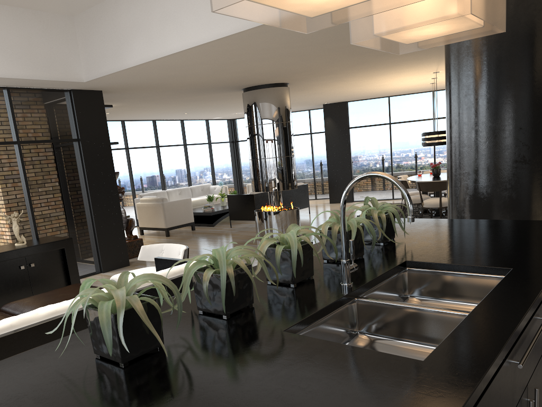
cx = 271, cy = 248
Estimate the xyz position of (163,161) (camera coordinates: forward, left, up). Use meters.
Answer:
(13.01, 2.98, 2.42)

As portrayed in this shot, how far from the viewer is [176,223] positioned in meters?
10.3

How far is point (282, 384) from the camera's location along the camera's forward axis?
106 centimetres

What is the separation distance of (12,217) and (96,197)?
4.80ft

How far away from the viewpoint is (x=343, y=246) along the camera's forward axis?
1.69 metres

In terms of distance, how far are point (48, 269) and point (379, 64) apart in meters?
5.58

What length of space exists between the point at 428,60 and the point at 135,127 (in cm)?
782

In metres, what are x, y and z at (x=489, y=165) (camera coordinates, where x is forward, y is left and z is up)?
(3.63, -1.70, 0.64)

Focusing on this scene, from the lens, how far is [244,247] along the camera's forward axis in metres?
1.58

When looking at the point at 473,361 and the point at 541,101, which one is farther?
the point at 541,101

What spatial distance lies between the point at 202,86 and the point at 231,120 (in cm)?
737

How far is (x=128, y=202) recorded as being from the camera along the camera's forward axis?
12.2 m

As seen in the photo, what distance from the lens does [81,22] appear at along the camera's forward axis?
6.02m

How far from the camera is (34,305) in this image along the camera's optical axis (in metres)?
4.09

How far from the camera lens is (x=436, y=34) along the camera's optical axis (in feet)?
7.52

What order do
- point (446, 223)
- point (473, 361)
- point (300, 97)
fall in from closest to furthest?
point (473, 361), point (446, 223), point (300, 97)

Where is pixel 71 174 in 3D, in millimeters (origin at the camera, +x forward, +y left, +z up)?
(6871, 2938, 1083)

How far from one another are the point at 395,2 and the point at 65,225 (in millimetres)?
6253

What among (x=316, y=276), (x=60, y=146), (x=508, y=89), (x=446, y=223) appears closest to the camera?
(x=316, y=276)

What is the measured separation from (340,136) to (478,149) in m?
9.47

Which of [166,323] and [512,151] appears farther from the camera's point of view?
[512,151]

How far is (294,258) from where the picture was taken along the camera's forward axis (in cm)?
173
